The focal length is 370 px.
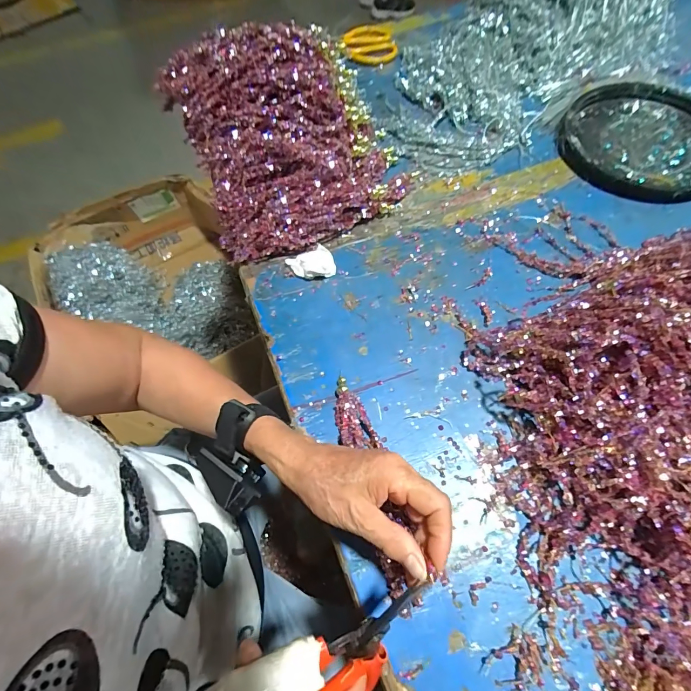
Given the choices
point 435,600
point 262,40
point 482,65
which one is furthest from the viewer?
point 482,65

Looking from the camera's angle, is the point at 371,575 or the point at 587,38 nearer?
the point at 371,575

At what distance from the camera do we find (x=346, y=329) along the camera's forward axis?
40.8 cm

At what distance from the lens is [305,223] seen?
446 mm

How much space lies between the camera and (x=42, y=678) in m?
0.16

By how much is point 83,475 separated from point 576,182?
62.1 centimetres

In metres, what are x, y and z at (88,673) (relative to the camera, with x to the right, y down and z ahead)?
(-0.129, 0.165, 0.172)

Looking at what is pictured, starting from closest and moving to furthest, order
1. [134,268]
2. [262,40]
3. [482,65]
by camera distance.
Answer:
[262,40] < [482,65] < [134,268]

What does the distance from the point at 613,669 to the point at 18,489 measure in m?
0.40

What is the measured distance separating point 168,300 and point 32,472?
1.16 meters

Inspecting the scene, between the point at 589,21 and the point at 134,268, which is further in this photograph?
the point at 134,268

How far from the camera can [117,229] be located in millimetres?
1333

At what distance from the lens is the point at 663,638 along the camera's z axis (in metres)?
0.26

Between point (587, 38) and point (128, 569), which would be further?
point (587, 38)

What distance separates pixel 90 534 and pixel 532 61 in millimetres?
774

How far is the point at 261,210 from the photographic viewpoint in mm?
436

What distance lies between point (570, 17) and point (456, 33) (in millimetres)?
158

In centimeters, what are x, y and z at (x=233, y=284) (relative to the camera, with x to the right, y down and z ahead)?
(-37.9, -19.9, 125.7)

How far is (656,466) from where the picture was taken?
10.74 inches

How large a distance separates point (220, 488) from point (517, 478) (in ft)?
0.84

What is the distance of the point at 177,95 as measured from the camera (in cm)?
42.7

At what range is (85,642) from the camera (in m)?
0.18

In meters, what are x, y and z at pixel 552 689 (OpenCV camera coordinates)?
(0.151, 0.252, 0.249)
